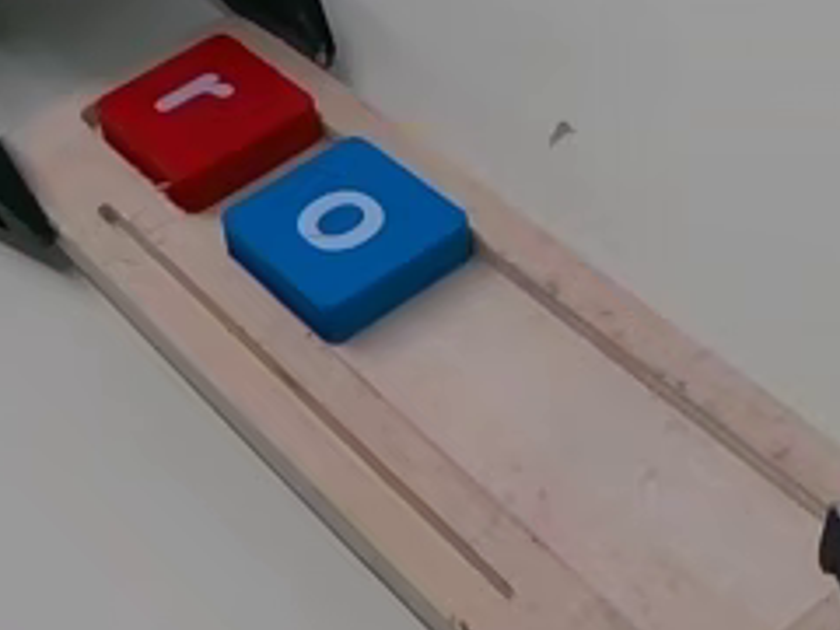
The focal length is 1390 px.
1. If the red block at pixel <215, 117> were pushed toward the left edge of the photo, would it get horizontally farther from the blue block at pixel <348, 236>?
yes
2. Which side should I shove the red block at pixel <215, 117> from, left or right, so it slides out of the frame across the more distant side edge?
left
